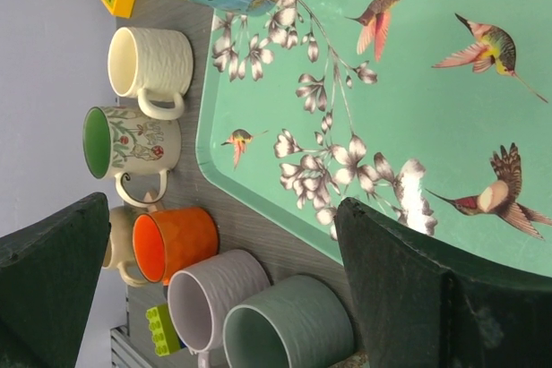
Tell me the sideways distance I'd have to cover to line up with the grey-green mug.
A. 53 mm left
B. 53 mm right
B
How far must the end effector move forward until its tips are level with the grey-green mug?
17 mm.
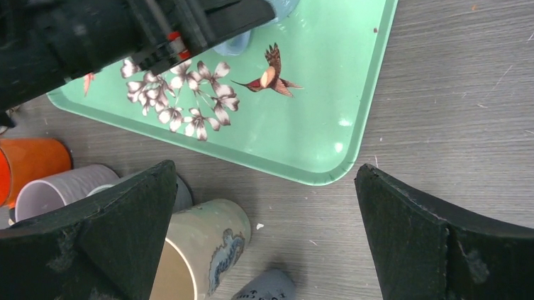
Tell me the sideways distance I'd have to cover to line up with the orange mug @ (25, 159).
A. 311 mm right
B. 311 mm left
B
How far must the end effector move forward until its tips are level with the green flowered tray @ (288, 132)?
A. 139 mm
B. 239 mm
A
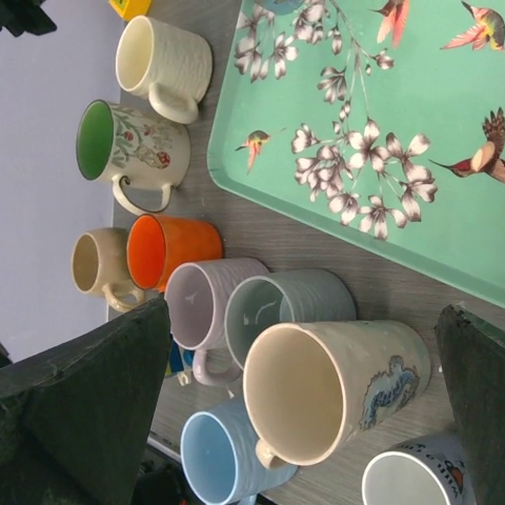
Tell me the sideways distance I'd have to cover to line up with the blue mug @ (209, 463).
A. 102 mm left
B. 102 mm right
A
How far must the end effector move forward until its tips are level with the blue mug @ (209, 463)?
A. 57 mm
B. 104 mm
A
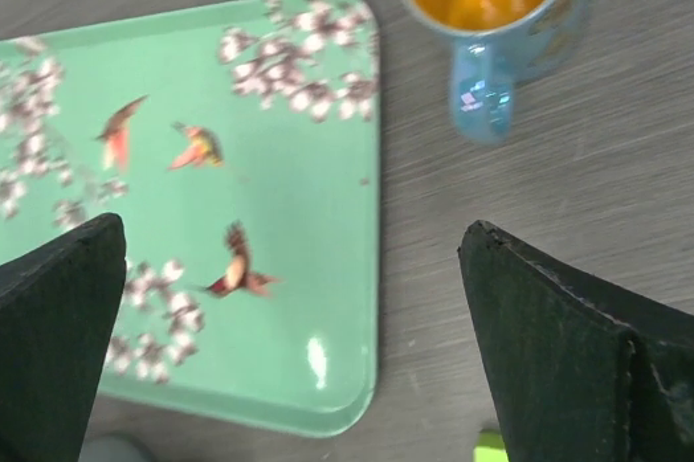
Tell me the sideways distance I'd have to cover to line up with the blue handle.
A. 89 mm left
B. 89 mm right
B
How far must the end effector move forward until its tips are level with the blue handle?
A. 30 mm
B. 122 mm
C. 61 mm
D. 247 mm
B
